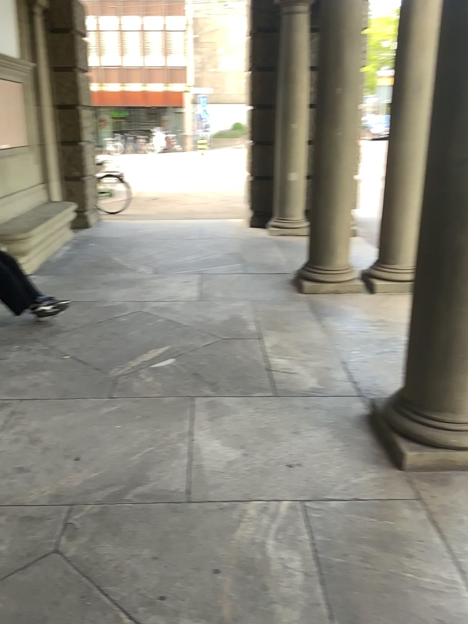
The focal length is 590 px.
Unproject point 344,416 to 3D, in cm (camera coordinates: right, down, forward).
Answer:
(61, 58, 331)

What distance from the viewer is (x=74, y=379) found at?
372 centimetres

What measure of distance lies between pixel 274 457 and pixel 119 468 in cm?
74

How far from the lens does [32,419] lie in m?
3.24

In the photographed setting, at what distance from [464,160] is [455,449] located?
1334 mm

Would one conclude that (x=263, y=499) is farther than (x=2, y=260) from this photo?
No

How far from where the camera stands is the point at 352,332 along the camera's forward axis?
462 cm

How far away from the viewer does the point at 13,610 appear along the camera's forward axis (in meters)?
1.98

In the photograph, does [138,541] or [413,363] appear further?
[413,363]

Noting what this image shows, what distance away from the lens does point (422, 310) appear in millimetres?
2737

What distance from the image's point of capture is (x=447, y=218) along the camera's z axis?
8.43 feet

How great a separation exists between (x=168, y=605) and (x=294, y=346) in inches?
97.9

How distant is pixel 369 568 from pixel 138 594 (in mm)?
831

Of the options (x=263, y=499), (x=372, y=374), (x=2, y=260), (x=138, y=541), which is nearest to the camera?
(x=138, y=541)

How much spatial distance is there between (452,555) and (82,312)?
347 cm

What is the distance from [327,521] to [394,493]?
1.24ft

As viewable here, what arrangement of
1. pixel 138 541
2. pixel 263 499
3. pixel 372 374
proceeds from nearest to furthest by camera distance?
pixel 138 541 < pixel 263 499 < pixel 372 374

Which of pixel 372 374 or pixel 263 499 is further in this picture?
pixel 372 374

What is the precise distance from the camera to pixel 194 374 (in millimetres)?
3797

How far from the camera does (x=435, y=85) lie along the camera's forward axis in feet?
8.02

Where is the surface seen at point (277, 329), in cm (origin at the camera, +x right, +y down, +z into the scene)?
(34, 14, 461)

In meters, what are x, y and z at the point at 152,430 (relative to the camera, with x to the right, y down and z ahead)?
(-0.43, 0.62, 3.13)

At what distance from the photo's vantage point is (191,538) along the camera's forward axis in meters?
2.33
